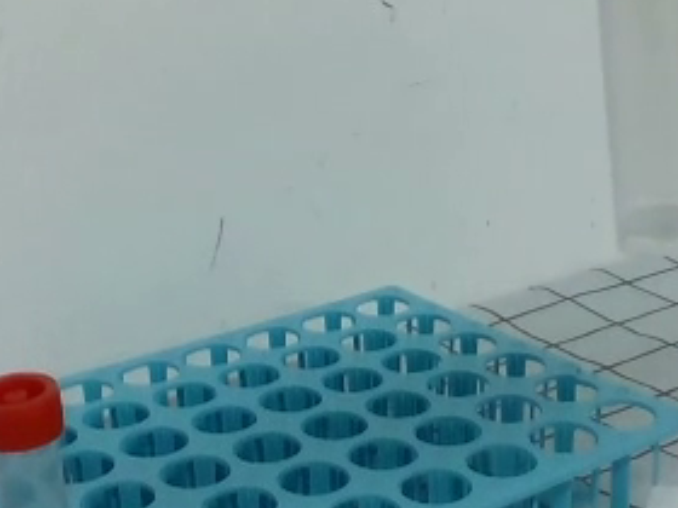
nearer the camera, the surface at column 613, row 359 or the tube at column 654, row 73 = The tube at column 654, row 73.
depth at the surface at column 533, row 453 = 57.7 cm.
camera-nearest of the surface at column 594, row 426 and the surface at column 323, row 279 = The surface at column 594, row 426.
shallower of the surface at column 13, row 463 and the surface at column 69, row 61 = The surface at column 13, row 463.
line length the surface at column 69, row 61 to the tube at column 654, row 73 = 38.4 cm.
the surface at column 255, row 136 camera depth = 75.6 cm.
